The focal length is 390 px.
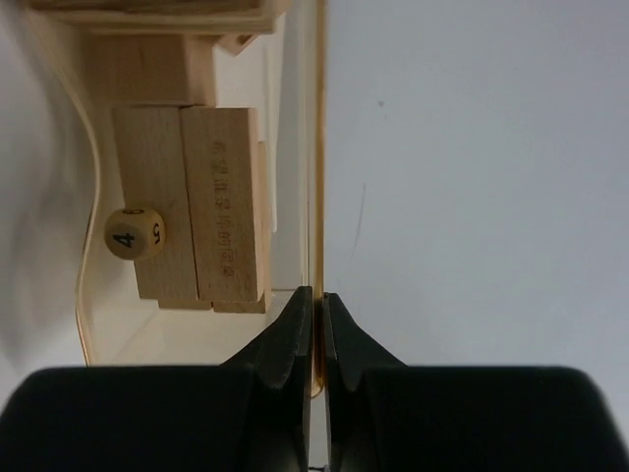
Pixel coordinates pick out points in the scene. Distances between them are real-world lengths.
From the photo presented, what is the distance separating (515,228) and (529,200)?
0.04 meters

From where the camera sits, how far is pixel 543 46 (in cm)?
46.3

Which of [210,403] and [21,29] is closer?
[210,403]

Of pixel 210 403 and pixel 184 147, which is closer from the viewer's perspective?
pixel 210 403

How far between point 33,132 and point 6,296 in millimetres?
52

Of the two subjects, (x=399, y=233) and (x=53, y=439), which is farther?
(x=399, y=233)

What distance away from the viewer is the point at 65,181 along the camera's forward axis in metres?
0.14

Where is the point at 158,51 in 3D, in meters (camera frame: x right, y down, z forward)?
(-0.053, -0.061, 0.124)

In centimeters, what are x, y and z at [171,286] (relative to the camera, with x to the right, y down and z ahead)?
(-5.7, 1.7, 14.6)

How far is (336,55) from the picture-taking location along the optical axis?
47.3cm

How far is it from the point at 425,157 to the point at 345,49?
0.565ft

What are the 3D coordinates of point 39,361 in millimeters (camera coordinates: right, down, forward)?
(-103, 44, 140)

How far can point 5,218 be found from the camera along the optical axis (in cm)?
11.4

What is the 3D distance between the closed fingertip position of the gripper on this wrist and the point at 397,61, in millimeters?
427

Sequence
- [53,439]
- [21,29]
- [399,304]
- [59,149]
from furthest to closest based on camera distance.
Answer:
[399,304], [59,149], [21,29], [53,439]

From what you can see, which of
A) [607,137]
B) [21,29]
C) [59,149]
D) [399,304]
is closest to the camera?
[21,29]

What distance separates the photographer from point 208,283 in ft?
0.47

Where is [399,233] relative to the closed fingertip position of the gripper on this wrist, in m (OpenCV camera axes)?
(0.116, -0.032, 0.415)

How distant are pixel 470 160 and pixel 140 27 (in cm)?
47.7

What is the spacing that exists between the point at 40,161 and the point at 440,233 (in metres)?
0.51

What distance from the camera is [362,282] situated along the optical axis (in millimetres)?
599

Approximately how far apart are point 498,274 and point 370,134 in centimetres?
28.7

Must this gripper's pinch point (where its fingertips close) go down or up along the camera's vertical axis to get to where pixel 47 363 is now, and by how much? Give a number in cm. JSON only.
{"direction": "down", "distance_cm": 2.5}

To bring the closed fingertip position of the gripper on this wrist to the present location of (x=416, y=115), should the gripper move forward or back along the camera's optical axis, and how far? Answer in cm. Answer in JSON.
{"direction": "forward", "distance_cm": 35.4}

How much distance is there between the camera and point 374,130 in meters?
0.51

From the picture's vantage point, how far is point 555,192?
1.720 feet

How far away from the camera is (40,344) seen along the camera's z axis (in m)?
0.14
